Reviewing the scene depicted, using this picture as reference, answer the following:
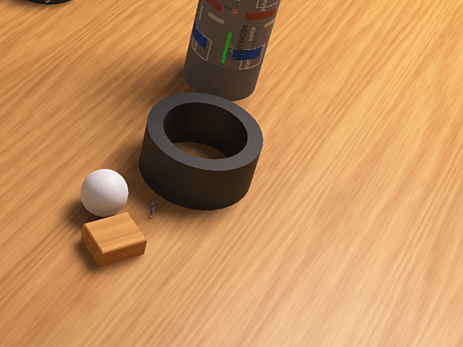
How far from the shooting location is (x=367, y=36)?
115.4 cm

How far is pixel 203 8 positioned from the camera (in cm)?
96.0

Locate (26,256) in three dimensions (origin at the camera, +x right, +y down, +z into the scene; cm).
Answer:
(-16.3, 6.6, 80.7)

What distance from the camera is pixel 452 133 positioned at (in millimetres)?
1052

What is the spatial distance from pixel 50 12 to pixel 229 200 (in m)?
0.313

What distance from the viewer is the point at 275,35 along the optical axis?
111.6cm

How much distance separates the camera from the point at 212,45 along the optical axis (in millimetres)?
970

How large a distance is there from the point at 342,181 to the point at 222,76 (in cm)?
15.6

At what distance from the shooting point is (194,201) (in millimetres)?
881

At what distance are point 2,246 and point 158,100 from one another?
9.74 inches

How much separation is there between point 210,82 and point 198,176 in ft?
0.536

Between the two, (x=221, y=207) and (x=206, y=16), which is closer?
(x=221, y=207)

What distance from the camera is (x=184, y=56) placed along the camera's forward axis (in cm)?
105.0

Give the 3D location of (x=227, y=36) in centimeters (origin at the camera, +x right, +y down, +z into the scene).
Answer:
(-0.4, -12.9, 95.8)

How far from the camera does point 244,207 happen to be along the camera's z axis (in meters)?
0.903

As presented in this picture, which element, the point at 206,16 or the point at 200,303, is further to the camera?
the point at 206,16

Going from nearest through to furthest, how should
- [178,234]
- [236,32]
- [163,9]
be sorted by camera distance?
[178,234] < [236,32] < [163,9]

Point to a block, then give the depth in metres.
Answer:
[113,239], 0.815 metres
